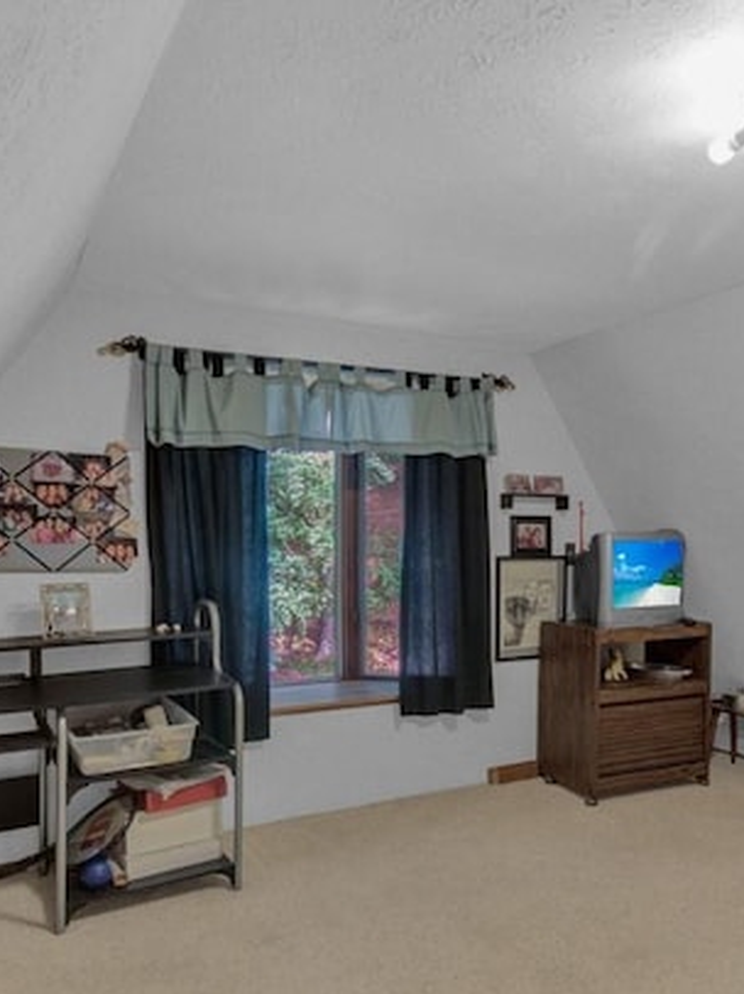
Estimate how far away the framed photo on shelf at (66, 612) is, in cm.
308.2
